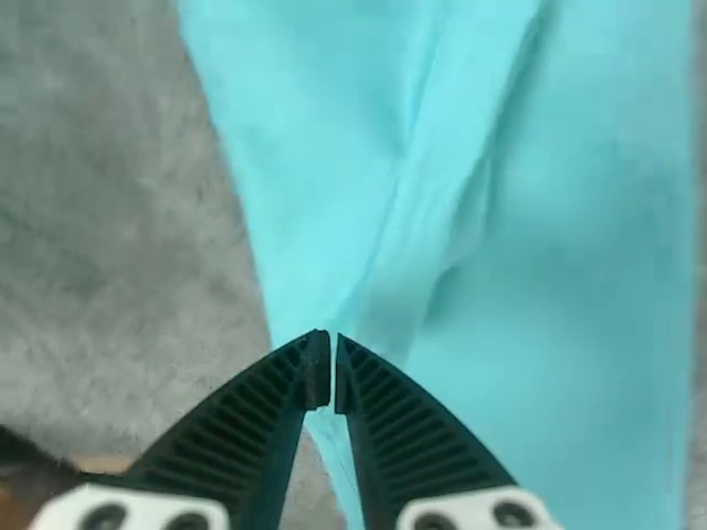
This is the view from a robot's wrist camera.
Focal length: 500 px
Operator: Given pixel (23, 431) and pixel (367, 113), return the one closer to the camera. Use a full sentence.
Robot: In the depth comparison of pixel (23, 431) and pixel (367, 113), the closer one is pixel (367, 113).
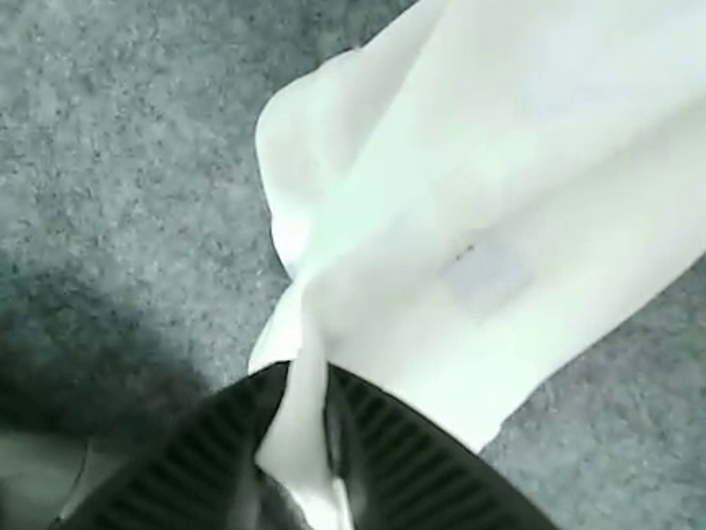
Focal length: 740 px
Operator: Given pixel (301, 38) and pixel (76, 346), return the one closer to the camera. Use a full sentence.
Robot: In the depth comparison of pixel (301, 38) and pixel (76, 346), the closer one is pixel (301, 38).
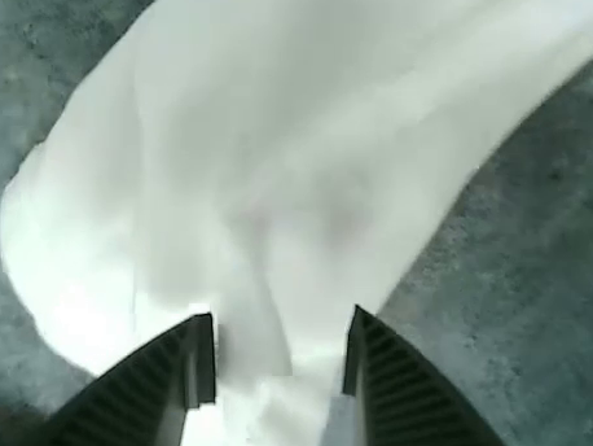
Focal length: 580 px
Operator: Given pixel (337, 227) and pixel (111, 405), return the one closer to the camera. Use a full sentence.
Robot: In the depth comparison of pixel (337, 227) and pixel (111, 405), the closer one is pixel (111, 405).
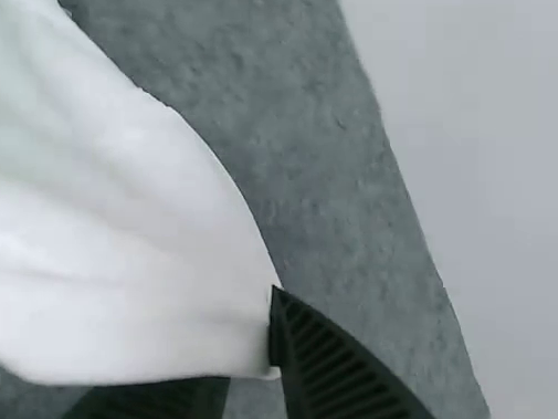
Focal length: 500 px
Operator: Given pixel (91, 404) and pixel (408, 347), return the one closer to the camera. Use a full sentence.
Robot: In the depth comparison of pixel (91, 404) and pixel (408, 347), the closer one is pixel (91, 404).
